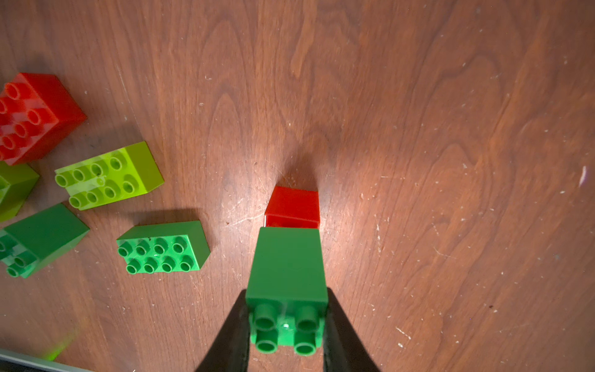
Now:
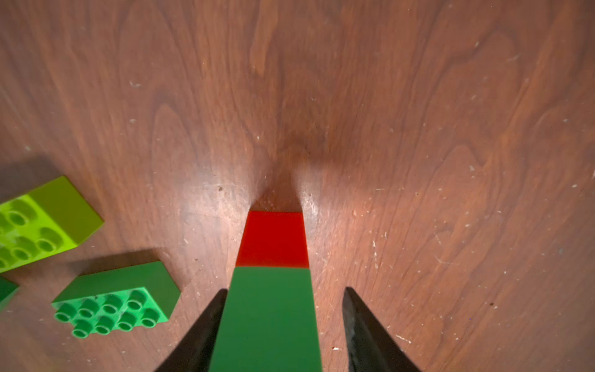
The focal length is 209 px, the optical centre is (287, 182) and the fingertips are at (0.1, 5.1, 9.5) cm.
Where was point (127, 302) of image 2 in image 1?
[173, 245]
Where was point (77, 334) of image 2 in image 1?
[129, 269]
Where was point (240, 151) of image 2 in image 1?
[275, 134]
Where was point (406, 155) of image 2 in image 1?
[407, 149]
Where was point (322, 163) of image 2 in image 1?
[337, 149]
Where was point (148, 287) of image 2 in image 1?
[189, 236]
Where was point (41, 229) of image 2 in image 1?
[126, 176]
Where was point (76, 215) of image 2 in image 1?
[148, 170]
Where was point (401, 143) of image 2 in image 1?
[402, 138]
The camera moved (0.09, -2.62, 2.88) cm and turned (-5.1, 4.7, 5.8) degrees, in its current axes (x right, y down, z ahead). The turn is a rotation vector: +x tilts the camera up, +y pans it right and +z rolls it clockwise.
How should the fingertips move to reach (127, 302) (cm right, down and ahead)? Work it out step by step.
Same point in image 1: (173, 245)
Lens distortion: small
Without the rotation = (173, 245) rotated by (5.1, -4.7, -5.8) degrees = (159, 240)
Shift in y = 240 − 302 = -62 px
Pixels from centre = 240 − 182 = 58 px
Depth = (focal length × move down − pixels from centre × move ahead) ÷ shift = (209 × (-2.62) − 58 × 2.88) ÷ (-62) = (-547.58 − 167.04) ÷ (-62) = -714.62 ÷ (-62) = 11.5 cm
Right of the camera ≈ -8.8 cm
Down from the camera ≈ 6.2 cm
From the fingertips = (right, down, depth) − fingertips = (-8.8, 6.2, 11.5) − (0.1, 5.1, 9.5) = (-8.9, 1.1, 2.0) cm
Between the fingers? no
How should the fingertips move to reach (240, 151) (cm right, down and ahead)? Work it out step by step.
Same point in image 1: (275, 134)
Lens distortion: small
Without the rotation = (275, 134) rotated by (5.1, -4.7, -5.8) degrees = (251, 116)
Shift in y = 116 − 151 = -35 px
Pixels from centre = 116 − 182 = -66 px
Depth = (focal length × move down − pixels from centre × move ahead) ÷ shift = (209 × (-2.62) − (-66) × 2.88) ÷ (-35) = (-547.58 − (-190.08)) ÷ (-35) = -357.5 ÷ (-35) = 10.2 cm
Right of the camera = (x − centre x) × depth ÷ focal length = (240 − 287) × 10.2 ÷ 209 = -2.3 cm
Down from the camera = (y − centre y) × depth ÷ focal length = (151 − 182) × 10.2 ÷ 209 = -1.5 cm
From the fingertips = (right, down, depth) − fingertips = (-2.3, -1.5, 10.2) − (0.1, 5.1, 9.5) = (-2.4, -6.6, 0.7) cm
Between the fingers? no
